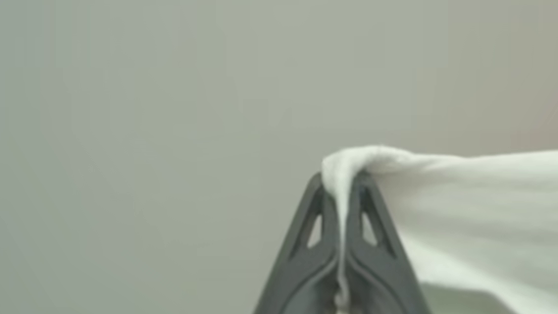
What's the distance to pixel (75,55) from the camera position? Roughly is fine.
Around 0.31 m.
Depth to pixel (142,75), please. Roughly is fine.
Around 0.32 m.
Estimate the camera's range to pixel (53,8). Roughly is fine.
Around 0.29 m.
